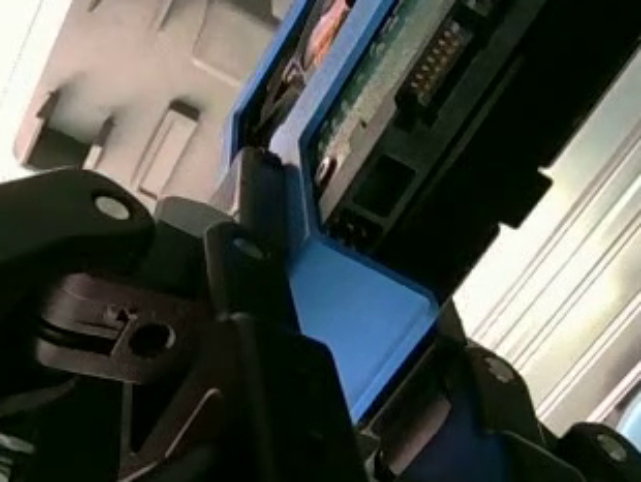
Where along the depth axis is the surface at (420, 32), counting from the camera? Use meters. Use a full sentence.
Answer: The range from the camera to the surface at (420, 32) is 0.137 m.
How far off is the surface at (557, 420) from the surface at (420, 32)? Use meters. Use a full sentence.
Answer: The estimated distance from the surface at (557, 420) to the surface at (420, 32) is 0.513 m.
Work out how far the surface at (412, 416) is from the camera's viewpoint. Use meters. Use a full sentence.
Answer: The distance from the camera to the surface at (412, 416) is 0.131 m.
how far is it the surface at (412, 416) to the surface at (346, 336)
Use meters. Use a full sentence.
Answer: Taking depth into account, the surface at (412, 416) and the surface at (346, 336) are 0.017 m apart.
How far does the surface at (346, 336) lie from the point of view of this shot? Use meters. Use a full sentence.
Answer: Looking through the camera, the surface at (346, 336) is about 0.135 m away.
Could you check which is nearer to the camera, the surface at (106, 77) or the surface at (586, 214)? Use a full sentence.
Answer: Of the surface at (586, 214) and the surface at (106, 77), the one nearer the lens is the surface at (106, 77).
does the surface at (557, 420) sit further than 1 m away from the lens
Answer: nope
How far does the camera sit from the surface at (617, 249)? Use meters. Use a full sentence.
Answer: The camera's distance to the surface at (617, 249) comes out to 0.537 m.
